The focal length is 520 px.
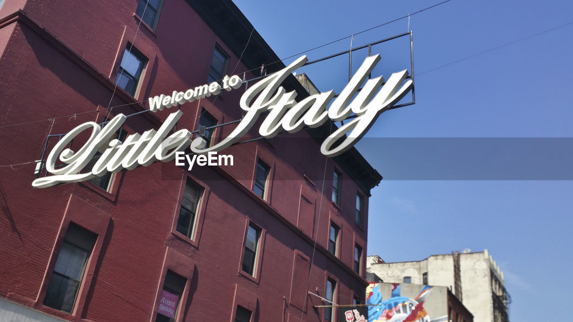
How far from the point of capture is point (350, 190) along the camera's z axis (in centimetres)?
3588

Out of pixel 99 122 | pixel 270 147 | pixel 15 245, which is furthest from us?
pixel 270 147

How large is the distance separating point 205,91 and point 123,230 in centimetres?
629

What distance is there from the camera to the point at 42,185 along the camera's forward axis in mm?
14806

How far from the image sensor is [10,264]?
14.7 m

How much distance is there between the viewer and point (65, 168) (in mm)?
15054

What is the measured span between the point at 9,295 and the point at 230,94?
14.2 meters

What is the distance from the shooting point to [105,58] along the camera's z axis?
19152mm

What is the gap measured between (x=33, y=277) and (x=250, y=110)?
820 centimetres

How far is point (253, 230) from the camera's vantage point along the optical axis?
25.5 metres

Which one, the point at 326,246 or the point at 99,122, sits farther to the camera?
the point at 326,246

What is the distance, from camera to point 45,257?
51.6ft

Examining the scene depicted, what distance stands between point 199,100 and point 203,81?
3.61 feet

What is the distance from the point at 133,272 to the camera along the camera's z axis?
18.3 metres

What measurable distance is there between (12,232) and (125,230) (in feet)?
13.6

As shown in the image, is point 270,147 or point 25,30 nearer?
point 25,30

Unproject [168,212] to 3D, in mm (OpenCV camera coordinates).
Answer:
(-4672, 2030, 20410)

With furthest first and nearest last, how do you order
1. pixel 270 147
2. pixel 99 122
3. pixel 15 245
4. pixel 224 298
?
1. pixel 270 147
2. pixel 224 298
3. pixel 99 122
4. pixel 15 245

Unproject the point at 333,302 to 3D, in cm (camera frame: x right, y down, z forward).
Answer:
(274, 830, 3045)

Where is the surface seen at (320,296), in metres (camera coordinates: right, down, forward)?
(1.85, 7.52, 28.89)

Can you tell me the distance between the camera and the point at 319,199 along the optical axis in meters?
31.6

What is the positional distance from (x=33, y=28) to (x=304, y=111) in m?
9.66
